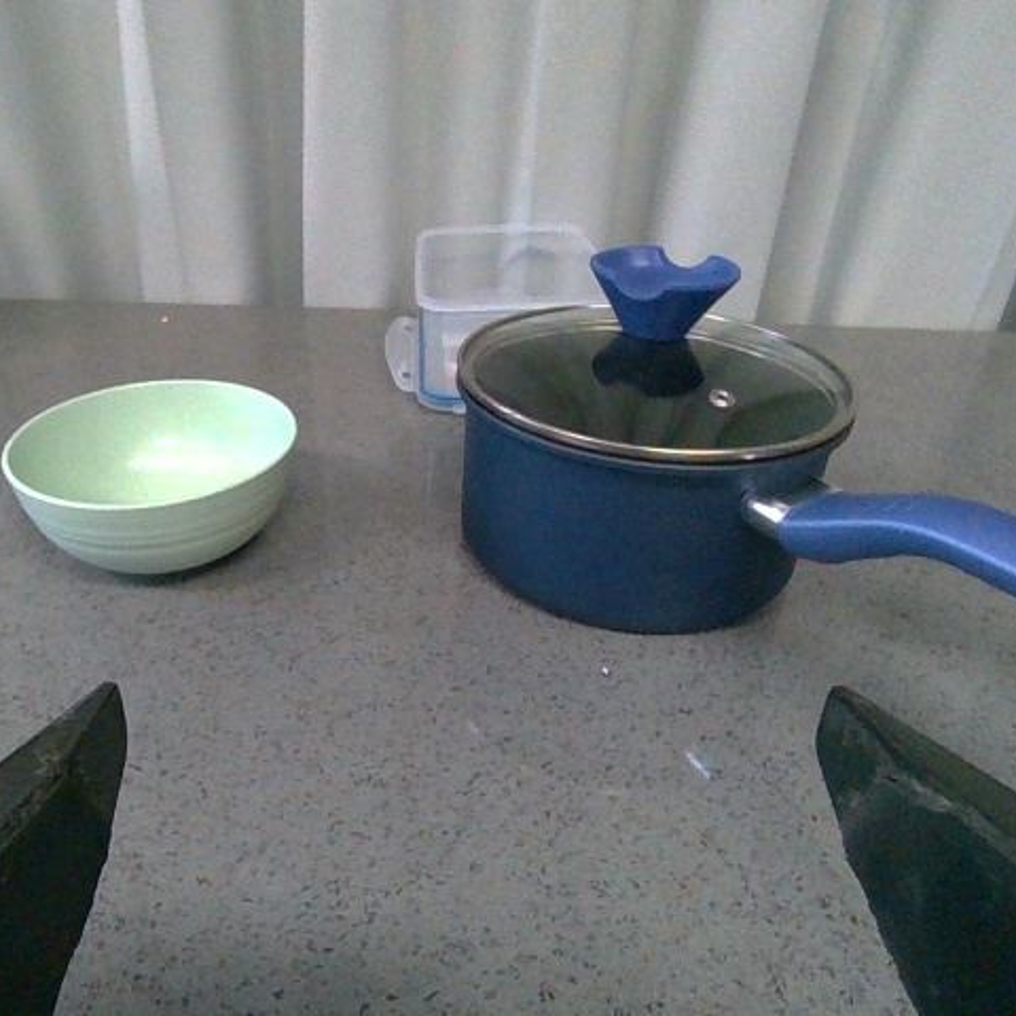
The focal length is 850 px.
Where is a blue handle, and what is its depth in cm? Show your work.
Position in the image: (661, 297)
Edges: (606, 293), (724, 293)
Span in pixels = 724 - 606 = 118 px
Real span ≈ 4.7 cm
Distance from the camera = focal length · real span / span in pixels = 850 · 4.7 / 118 = 33.9 cm
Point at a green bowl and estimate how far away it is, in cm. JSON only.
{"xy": [147, 477], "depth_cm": 44.0}
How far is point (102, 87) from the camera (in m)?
0.679
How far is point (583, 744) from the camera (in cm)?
30.1
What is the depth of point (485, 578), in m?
0.389
